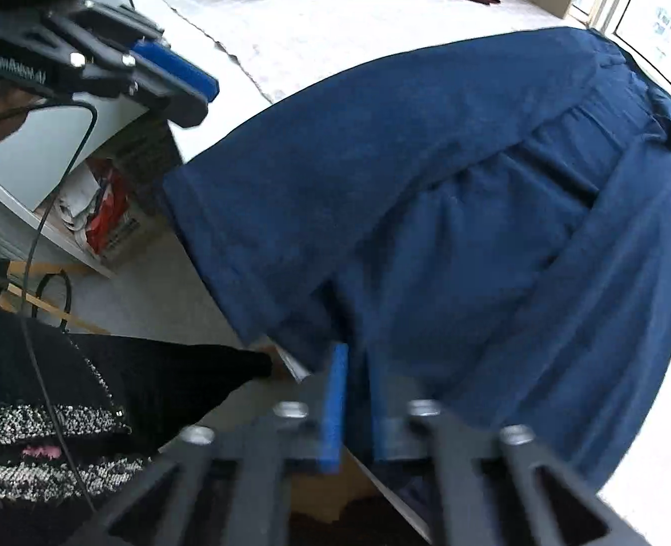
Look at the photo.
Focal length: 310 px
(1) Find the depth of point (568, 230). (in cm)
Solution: 14.5
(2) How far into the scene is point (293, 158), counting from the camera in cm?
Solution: 15.8
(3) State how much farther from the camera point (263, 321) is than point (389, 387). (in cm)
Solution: 4.6
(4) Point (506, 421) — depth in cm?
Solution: 10.7
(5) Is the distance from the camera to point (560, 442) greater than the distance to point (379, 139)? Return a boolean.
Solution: false
